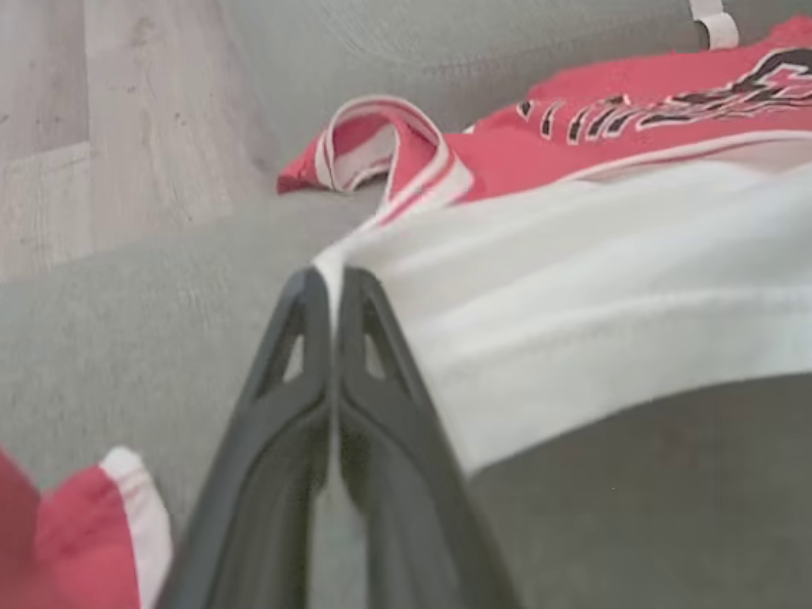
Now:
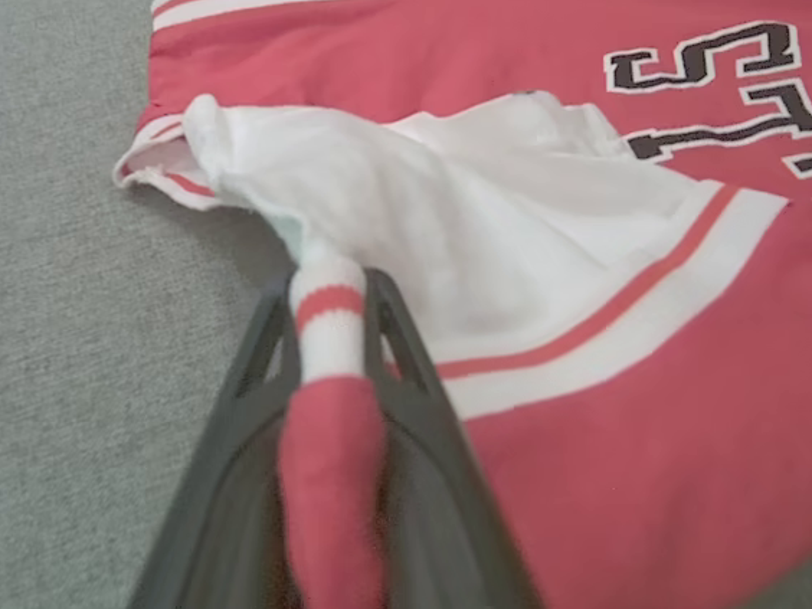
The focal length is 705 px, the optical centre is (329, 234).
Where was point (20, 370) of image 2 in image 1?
out of view
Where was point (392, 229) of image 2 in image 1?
out of view
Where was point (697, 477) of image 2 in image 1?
out of view
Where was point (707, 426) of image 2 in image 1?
out of view
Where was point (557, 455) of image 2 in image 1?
out of view
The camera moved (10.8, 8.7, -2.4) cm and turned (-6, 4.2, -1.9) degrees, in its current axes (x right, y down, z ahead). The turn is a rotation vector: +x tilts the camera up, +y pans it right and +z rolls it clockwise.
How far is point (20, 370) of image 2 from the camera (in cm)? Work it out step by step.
Same point in image 1: out of view, so can't triangulate
Depth ≈ 16.3 cm
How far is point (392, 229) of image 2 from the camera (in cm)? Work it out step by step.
Same point in image 1: out of view, so can't triangulate
Depth ≈ 12.9 cm
